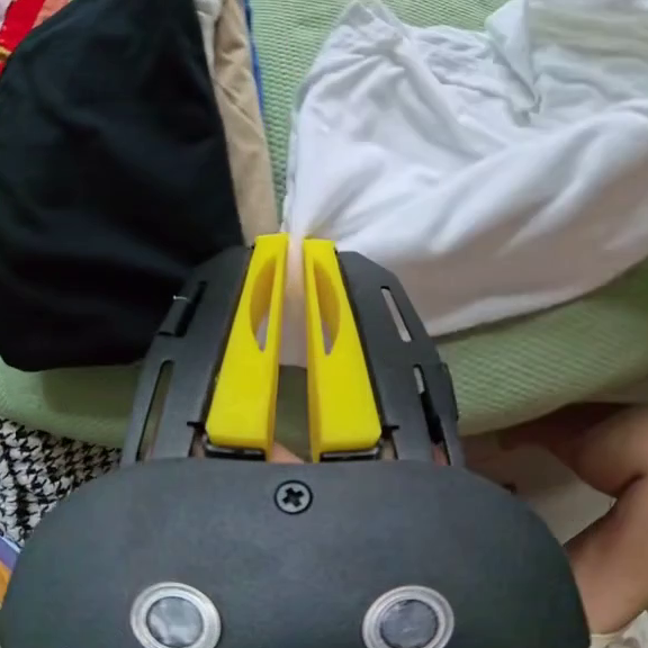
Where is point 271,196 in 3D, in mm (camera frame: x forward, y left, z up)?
(233, 41, 101)

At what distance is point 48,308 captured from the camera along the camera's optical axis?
0.662 feet

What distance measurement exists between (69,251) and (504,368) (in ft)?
1.19

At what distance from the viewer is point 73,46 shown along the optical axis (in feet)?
0.48

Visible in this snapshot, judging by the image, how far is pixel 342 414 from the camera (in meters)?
0.07

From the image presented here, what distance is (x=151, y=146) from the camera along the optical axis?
181mm

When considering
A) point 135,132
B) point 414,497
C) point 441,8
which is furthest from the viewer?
point 441,8

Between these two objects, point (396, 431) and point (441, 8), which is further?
point (441, 8)

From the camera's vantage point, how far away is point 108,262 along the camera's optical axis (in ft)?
0.64

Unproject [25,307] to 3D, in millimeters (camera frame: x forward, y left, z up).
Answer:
(199, 260, -1)

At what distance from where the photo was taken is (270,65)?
25.0cm

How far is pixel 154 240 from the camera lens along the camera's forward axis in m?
0.20

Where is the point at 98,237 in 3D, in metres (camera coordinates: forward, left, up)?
(0.190, 0.168, 0.057)

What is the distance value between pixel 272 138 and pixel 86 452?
2.130ft

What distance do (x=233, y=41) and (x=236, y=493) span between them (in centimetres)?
31.3

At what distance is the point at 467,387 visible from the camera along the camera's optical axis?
0.25 m

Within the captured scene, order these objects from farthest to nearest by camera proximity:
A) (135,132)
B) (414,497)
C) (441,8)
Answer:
(441,8) → (135,132) → (414,497)

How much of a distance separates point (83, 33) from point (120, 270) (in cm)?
23.2

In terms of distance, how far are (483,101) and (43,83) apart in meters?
0.43

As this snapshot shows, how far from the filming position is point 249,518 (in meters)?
0.05

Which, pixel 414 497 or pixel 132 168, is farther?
pixel 132 168

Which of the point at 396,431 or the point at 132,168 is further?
the point at 132,168

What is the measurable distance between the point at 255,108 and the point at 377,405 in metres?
0.25
